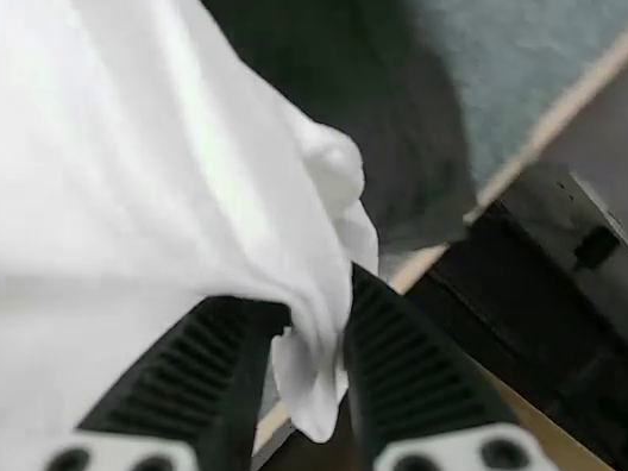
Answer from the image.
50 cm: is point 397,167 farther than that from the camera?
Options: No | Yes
No

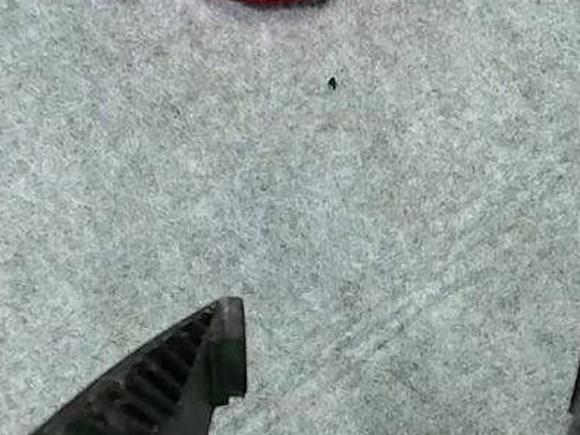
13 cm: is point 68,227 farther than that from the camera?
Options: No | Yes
Yes

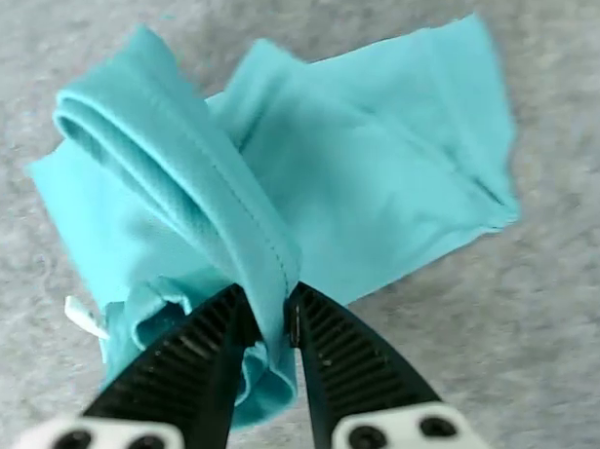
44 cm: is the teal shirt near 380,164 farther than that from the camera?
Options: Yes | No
No

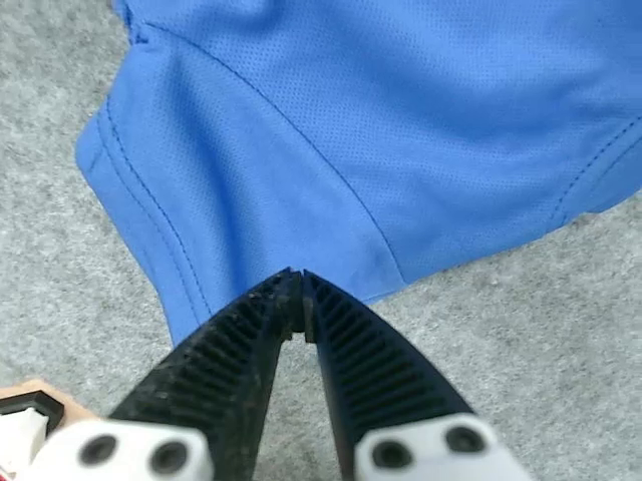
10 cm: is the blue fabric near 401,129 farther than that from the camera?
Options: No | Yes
Yes

